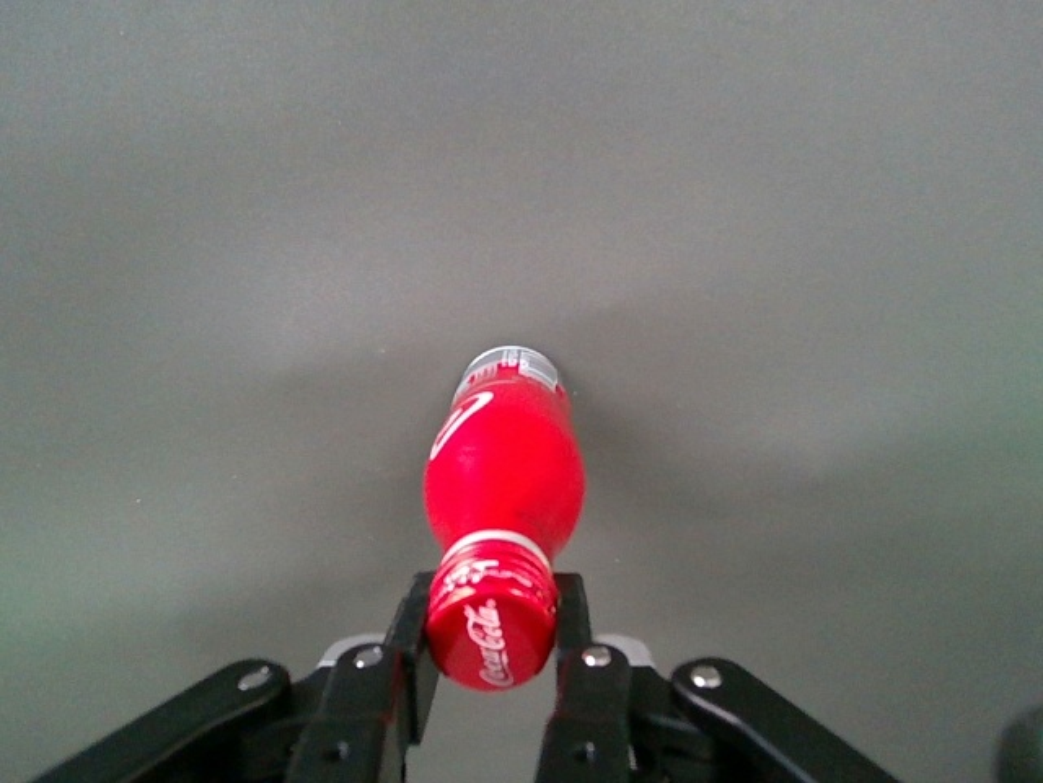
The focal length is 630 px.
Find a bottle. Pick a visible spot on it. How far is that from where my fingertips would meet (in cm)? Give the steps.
Where the fingertips would meet: at (489, 608), depth ~ 15.5 cm
Bottle: at (506, 473), depth ~ 17.1 cm
Ahead = object depth - fingertip depth = 17.1 - 15.5 = 1.6 cm
Right of the fingertips ~ 0.4 cm
Down from the fingertips ~ -3.1 cm
Distance = sqrt(ahead**2 + right**2 + down**2) = sqrt(1.6**2 + 0.4**2 + (-3.1)**2) = 3.5 cm
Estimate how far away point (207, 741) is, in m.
0.09
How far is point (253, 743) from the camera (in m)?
0.10
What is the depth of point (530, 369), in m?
0.27
